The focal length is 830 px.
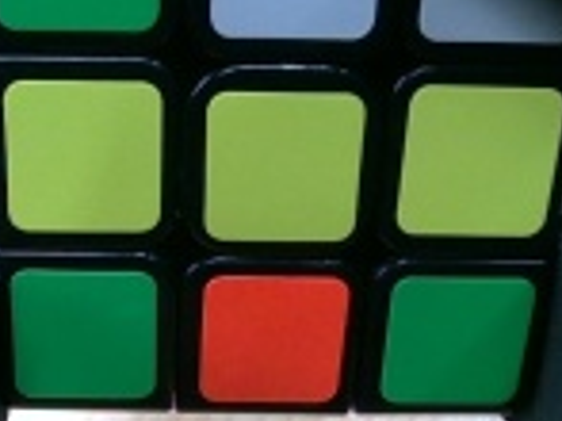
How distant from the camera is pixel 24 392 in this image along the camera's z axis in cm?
8.8

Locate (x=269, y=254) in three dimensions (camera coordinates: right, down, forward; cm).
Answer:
(-0.1, 0.5, 8.7)

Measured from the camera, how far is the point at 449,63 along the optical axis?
0.270 ft

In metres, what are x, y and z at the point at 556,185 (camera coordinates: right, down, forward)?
(0.027, -0.002, 0.088)

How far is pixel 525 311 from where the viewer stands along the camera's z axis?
0.090 meters

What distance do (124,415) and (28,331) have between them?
0.466ft

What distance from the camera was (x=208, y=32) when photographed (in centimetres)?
7.9

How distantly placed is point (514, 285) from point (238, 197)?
3.0 centimetres

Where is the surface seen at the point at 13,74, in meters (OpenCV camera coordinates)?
(-0.026, -0.013, 0.078)

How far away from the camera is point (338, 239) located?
8.7 centimetres

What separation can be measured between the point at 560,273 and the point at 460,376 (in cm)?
1.5

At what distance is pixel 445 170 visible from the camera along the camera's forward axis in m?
0.085

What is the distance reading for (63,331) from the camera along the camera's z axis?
8.6cm

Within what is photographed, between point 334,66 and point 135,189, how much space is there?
0.075ft

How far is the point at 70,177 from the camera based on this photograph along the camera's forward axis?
0.082 m

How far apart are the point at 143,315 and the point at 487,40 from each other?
43 mm

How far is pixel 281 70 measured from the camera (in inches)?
3.18
